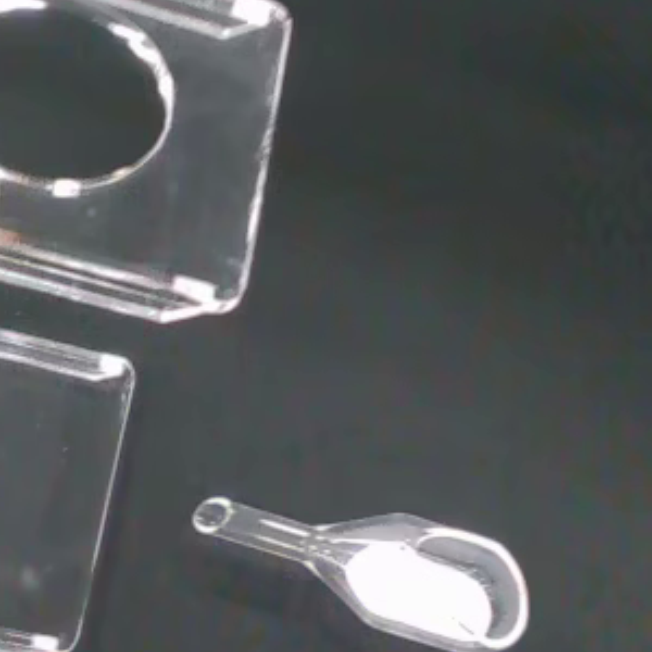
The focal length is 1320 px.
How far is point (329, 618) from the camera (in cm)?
40.4
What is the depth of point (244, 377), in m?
0.440
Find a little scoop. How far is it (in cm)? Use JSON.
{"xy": [398, 572], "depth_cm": 41.0}
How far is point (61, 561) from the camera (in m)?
0.389
